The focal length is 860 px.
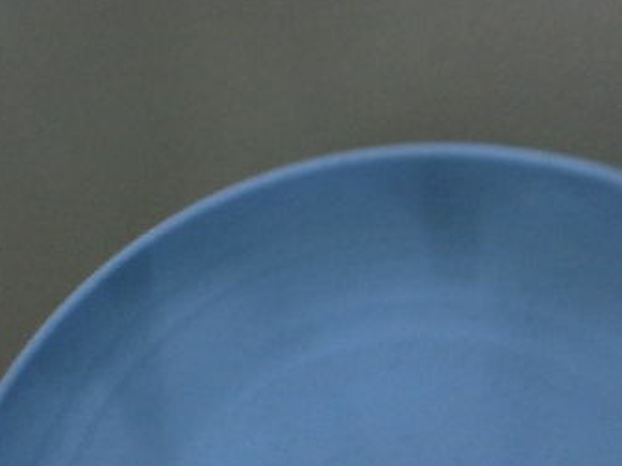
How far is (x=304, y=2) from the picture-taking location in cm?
21.3

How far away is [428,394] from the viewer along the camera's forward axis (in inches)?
7.63

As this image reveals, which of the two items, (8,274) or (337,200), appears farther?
(8,274)

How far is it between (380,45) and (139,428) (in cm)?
10.8

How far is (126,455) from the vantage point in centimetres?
20.2

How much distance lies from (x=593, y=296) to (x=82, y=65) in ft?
0.46

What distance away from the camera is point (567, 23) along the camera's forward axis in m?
0.20

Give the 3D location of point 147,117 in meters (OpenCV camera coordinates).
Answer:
(-0.042, -0.030, 0.220)

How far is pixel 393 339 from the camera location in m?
0.20

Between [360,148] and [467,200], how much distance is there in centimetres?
3.6

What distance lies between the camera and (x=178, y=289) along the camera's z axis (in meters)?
0.19

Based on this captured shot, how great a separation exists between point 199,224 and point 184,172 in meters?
0.03

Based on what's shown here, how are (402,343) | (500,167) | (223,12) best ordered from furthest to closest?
(223,12) > (402,343) > (500,167)

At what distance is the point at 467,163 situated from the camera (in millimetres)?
177

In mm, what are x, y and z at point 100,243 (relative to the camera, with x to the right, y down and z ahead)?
(-54, 3, 221)

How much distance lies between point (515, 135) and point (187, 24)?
8.8cm

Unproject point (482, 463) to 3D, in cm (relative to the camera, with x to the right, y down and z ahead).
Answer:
(3.8, 5.1, 19.0)

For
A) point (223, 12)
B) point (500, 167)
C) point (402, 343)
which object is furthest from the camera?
point (223, 12)

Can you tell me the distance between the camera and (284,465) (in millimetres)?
201

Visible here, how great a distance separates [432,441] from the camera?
192 mm

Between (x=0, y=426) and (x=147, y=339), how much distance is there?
3.8 cm

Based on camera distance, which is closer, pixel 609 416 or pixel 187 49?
pixel 609 416

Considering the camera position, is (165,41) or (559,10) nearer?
(559,10)
